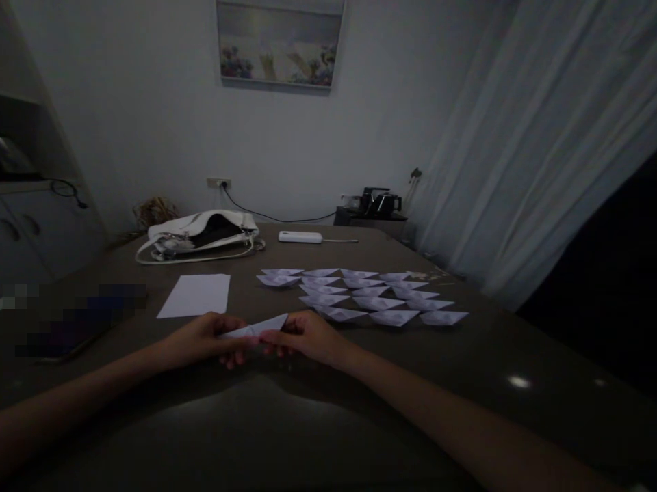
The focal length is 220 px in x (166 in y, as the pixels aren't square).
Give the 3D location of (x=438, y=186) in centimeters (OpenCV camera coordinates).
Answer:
(68.6, -50.9, 155.3)

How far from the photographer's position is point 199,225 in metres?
0.559

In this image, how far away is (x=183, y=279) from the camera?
419 millimetres

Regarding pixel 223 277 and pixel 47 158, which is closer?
pixel 223 277

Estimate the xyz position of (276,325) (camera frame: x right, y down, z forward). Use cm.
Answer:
(-6.8, 13.6, 27.2)

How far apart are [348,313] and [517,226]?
105.9 cm

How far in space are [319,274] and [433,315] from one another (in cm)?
22.8

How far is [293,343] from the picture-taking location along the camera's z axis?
25.0cm

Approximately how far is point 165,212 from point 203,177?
0.401m

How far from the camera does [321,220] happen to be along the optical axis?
1611 millimetres

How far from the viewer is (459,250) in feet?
4.474

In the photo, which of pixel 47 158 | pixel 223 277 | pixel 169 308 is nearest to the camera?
pixel 169 308

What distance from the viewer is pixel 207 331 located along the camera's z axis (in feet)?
0.778

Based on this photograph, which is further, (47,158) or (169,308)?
(47,158)

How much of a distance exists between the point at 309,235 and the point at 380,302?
0.397 metres

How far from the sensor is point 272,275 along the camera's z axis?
46.2 centimetres

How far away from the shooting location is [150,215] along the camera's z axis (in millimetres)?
1198

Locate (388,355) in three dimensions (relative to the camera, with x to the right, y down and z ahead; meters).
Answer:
(0.133, 0.340, 0.532)

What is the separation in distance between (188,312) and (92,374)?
15.7 cm

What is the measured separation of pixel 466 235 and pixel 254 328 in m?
1.384

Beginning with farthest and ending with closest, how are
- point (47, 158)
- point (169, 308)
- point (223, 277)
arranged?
point (47, 158)
point (223, 277)
point (169, 308)

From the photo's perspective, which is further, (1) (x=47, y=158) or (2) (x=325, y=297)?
(1) (x=47, y=158)

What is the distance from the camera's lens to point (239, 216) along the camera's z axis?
0.636 m
